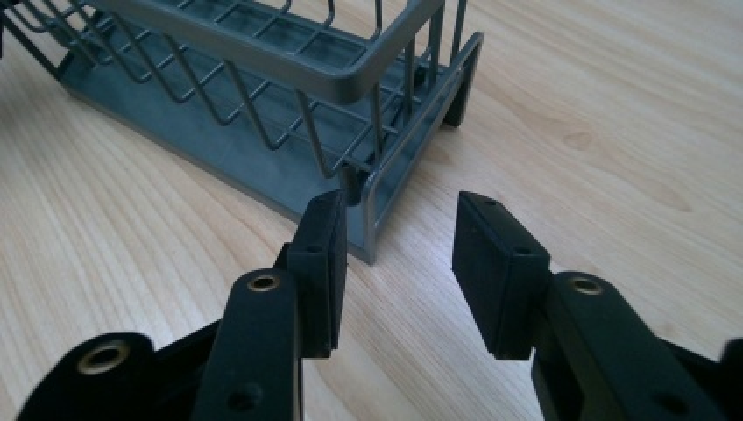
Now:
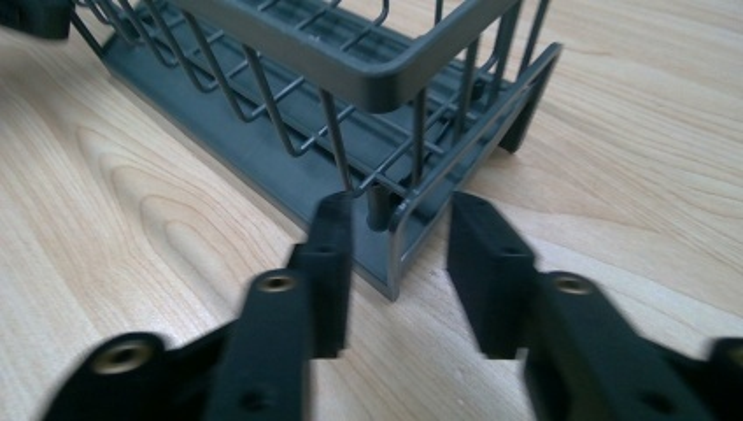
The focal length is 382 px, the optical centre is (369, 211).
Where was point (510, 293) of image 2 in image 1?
on the gripper
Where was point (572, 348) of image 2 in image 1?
on the gripper
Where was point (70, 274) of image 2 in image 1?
out of view
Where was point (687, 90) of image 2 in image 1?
out of view
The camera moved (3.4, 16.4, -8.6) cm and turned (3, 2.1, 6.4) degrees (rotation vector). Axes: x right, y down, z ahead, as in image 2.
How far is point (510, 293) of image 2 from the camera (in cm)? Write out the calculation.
Same point in image 1: it moves with the camera, so can't triangulate
Depth by eye ≈ 7.7 cm
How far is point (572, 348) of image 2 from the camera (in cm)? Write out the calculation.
Same point in image 1: it moves with the camera, so can't triangulate
Depth by eye ≈ 5.7 cm
